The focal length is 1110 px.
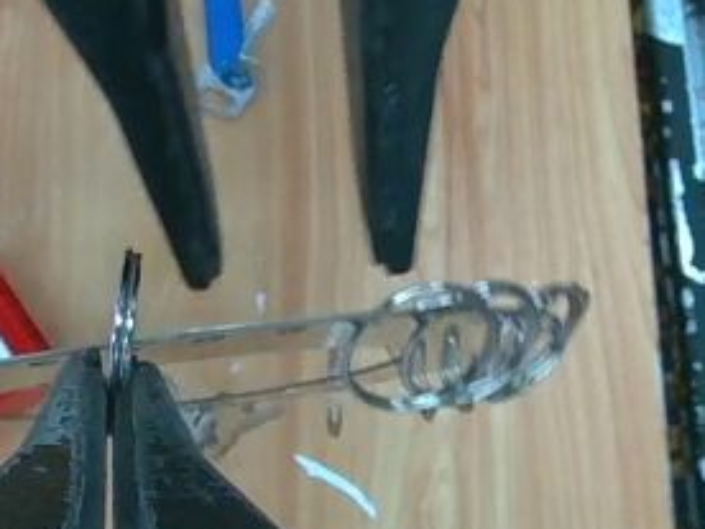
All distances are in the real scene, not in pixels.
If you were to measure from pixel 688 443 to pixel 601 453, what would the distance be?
0.097ft

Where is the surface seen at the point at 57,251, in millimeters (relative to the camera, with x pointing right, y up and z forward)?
(-116, 5, 422)

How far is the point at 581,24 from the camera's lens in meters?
0.44

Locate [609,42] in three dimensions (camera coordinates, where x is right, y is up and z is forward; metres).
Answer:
(0.092, 0.083, 0.436)

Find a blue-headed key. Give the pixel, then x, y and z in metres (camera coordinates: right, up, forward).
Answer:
(220, 39), at (-0.052, 0.088, 0.433)

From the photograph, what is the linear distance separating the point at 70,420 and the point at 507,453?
30.3 centimetres

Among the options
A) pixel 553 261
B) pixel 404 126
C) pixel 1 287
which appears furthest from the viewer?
pixel 553 261

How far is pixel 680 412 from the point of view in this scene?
0.41m

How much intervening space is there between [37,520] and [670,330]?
0.36 m

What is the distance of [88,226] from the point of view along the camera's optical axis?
424 mm

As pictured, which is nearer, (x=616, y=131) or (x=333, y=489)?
(x=333, y=489)

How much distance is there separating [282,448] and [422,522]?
5.5 centimetres

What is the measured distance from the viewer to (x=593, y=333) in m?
0.41

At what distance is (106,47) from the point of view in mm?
130

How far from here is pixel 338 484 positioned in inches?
15.81

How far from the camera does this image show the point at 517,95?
43.1 cm

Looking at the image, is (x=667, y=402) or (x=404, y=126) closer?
(x=404, y=126)

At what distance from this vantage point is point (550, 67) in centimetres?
43.4
